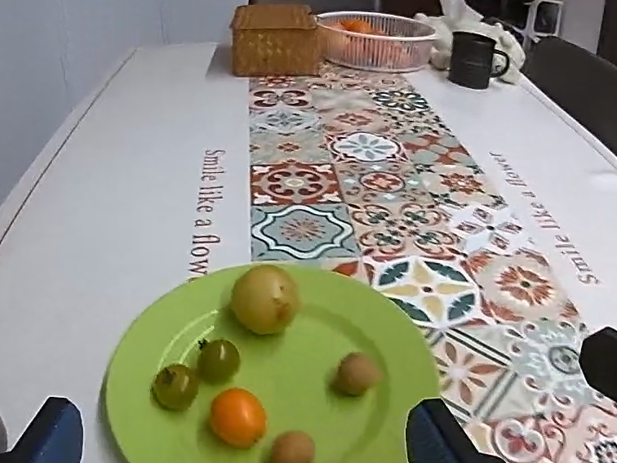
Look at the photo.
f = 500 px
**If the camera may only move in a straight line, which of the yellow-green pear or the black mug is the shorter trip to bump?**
the yellow-green pear

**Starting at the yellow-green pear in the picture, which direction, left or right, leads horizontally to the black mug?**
right

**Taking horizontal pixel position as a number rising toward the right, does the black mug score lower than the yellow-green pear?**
no

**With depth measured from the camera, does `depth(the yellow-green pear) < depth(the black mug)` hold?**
yes

